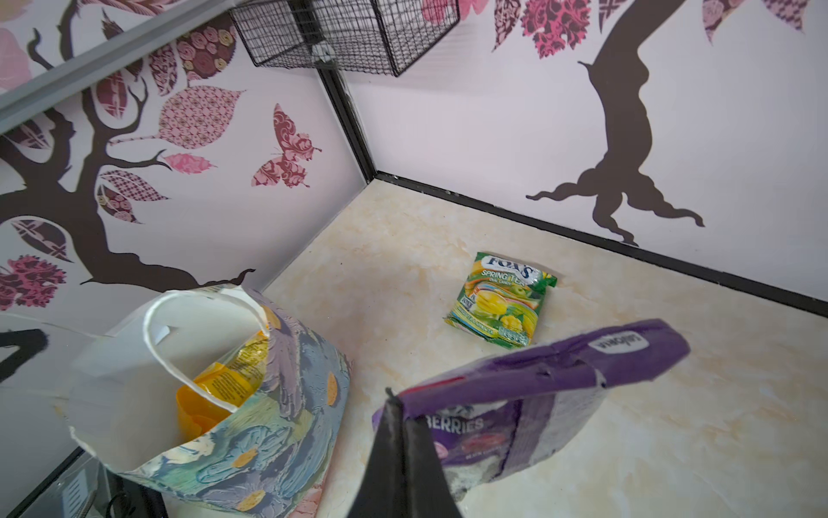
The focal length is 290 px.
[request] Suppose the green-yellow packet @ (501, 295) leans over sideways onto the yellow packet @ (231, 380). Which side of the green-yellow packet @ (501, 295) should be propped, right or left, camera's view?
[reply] left
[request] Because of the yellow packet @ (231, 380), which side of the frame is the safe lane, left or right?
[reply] right
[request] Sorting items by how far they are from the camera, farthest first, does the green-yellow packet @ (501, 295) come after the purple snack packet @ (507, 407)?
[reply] no
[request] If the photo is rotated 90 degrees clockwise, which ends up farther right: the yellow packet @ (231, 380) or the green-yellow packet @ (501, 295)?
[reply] the green-yellow packet
